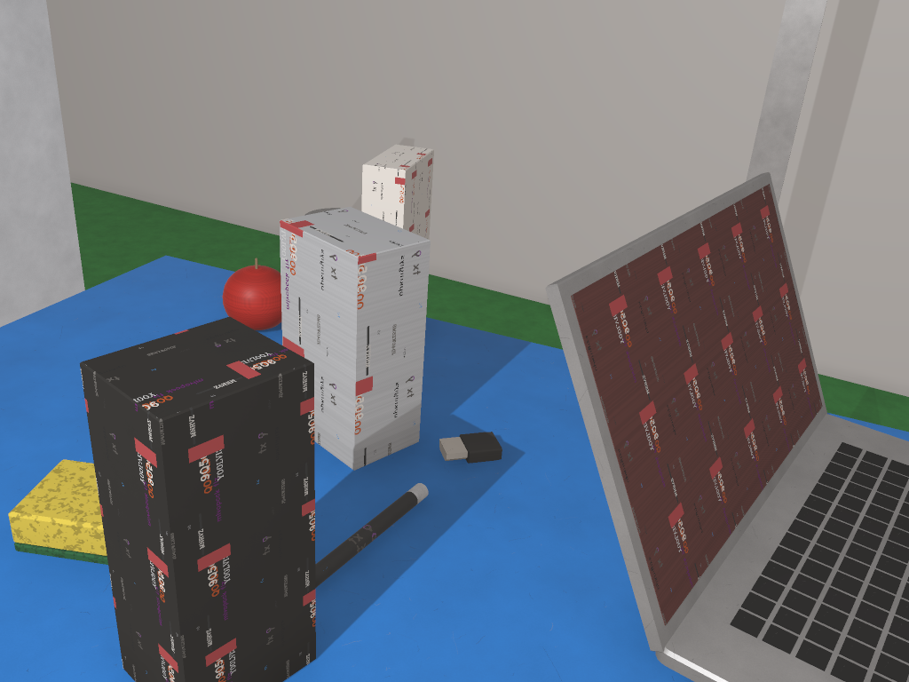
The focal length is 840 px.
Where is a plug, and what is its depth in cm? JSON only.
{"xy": [471, 448], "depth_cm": 64.6}
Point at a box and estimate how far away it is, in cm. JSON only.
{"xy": [208, 503], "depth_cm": 36.5}
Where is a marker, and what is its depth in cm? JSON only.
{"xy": [368, 533], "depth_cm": 54.9}
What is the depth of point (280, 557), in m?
0.413
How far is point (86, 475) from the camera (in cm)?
55.2
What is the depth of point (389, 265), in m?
0.577
